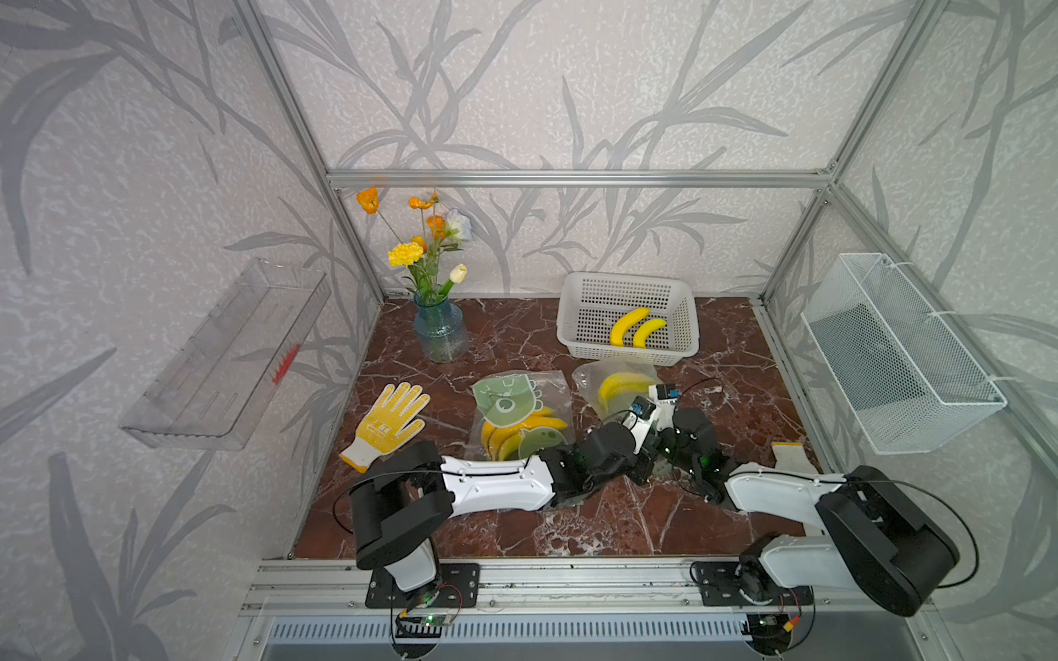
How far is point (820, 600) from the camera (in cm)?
73.5
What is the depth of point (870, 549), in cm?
42.9
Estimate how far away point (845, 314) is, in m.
1.053
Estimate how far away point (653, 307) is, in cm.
118.0
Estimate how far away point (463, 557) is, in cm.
78.8
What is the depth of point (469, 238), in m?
1.042
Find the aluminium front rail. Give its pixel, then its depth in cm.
(280, 585), 76.0 cm
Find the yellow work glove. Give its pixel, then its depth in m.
(392, 422), 0.958 m
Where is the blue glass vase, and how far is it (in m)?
(440, 330), 1.003 m
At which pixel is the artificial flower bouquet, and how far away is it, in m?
(421, 256), 0.879 m
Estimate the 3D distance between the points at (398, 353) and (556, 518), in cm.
60.6
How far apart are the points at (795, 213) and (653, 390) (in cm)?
65.6
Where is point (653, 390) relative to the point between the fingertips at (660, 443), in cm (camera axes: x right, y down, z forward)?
-0.5, -9.6, 3.5
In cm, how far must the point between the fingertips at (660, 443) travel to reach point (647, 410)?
14.0
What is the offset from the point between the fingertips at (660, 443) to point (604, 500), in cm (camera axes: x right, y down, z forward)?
-9.9, 14.0, 7.4
